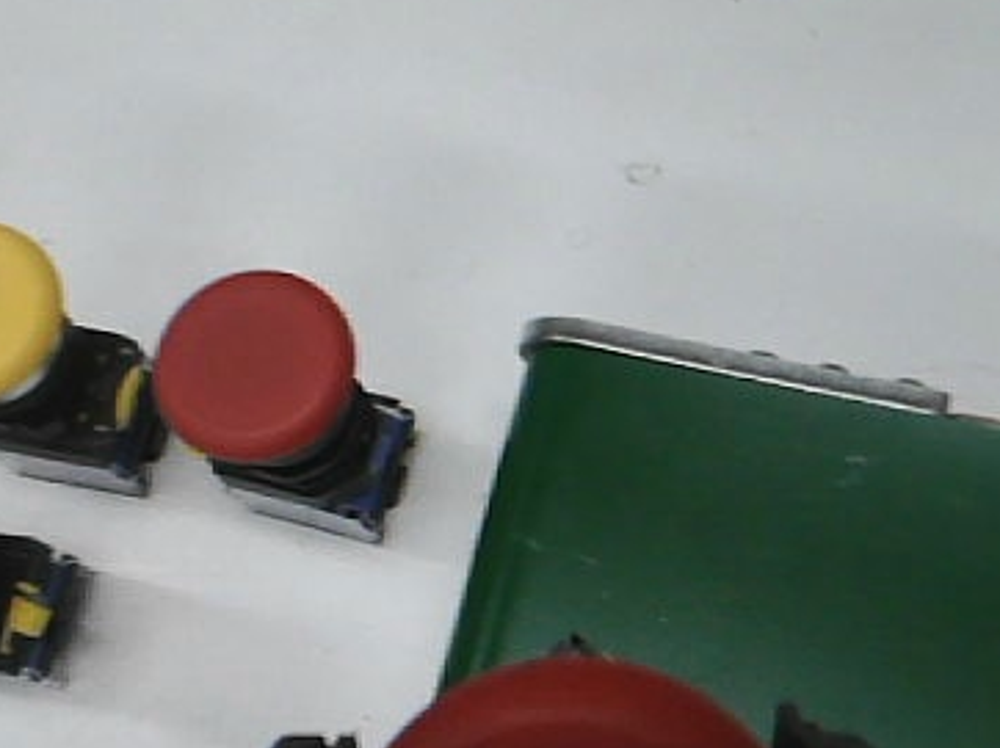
The red button @ (255, 376) has a width of 37 mm.
